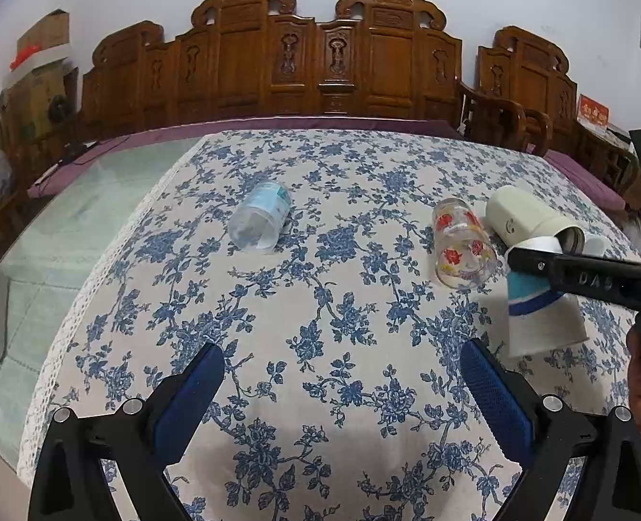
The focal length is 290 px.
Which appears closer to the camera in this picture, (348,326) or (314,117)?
(348,326)

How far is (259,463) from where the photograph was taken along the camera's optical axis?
0.165 metres

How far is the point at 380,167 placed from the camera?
51.1cm

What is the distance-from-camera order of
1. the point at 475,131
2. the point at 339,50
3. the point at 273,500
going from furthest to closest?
1. the point at 339,50
2. the point at 475,131
3. the point at 273,500

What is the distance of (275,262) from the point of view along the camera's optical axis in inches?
12.49

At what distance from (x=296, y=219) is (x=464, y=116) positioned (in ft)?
3.737

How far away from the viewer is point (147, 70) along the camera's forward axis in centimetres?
108.8

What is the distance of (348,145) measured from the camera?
588 mm

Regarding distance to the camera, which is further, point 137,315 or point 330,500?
point 137,315

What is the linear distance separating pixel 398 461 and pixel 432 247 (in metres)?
0.250

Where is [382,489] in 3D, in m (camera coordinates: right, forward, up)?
(0.038, 0.149, -0.154)

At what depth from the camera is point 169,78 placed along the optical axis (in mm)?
1123

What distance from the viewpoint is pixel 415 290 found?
28.6cm

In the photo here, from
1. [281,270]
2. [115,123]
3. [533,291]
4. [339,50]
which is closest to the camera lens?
[533,291]

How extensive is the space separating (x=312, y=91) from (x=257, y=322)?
1228 mm

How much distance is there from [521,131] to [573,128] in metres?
0.977

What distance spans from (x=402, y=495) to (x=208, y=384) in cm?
15.3

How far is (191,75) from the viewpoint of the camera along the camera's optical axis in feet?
3.691

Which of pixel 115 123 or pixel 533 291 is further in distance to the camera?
pixel 115 123

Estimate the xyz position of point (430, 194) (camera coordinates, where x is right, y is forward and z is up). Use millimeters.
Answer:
(176, 437, 106)

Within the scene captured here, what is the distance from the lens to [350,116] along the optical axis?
1.179 meters

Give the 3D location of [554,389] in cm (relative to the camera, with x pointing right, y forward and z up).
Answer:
(21.3, 18.6, -12.1)

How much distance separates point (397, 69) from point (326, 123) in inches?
17.81
